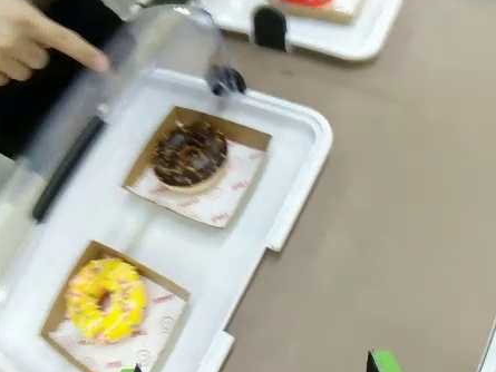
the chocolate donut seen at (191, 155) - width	9 cm.
